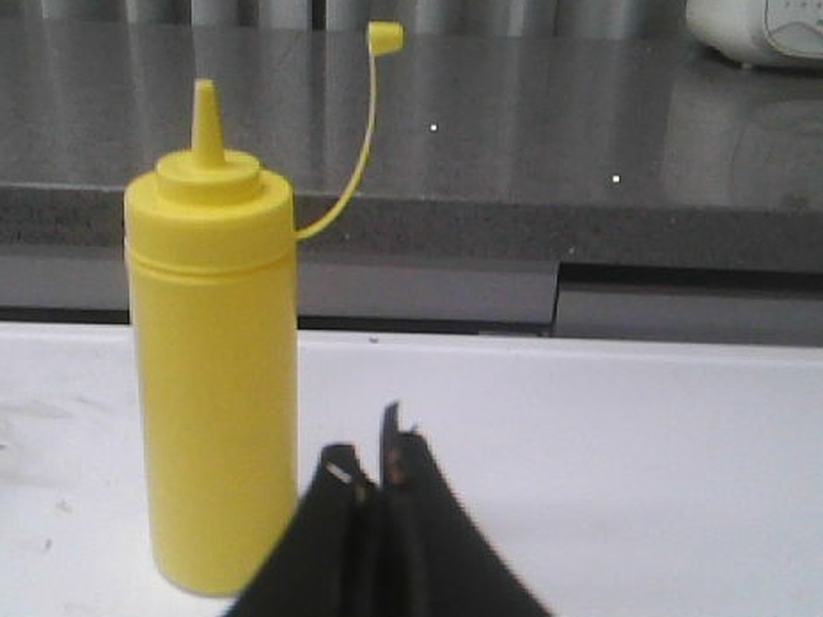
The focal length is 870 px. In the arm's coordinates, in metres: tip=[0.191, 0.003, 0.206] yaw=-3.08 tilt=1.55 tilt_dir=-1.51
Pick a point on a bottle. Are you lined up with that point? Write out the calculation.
Bottle: pixel (215, 378)
Spot straight below the gripper: below the picture
Offset right in the picture ≈ -0.059 m
Offset up in the picture ≈ 0.182 m
Picture right, in the arm's axes = (cos(yaw), sin(yaw)) = (cos(-3.08), sin(-3.08)) = (-0.998, -0.062)
Picture up, in the arm's axes = (-sin(yaw), cos(yaw)) = (0.062, -0.998)
Move = offset right * picture right + offset up * picture up = -0.059 * (-0.998, -0.062) + 0.182 * (0.062, -0.998) = (0.070, -0.178) m
Target = tip + move = (0.191, 0.003) + (0.070, -0.178) = (0.261, -0.175) m
Length of the move = sqrt(0.070^2 + (-0.178)^2) = 0.191 m
Lined up (within 0.02 m)? 0.191 >= 0.02, so no
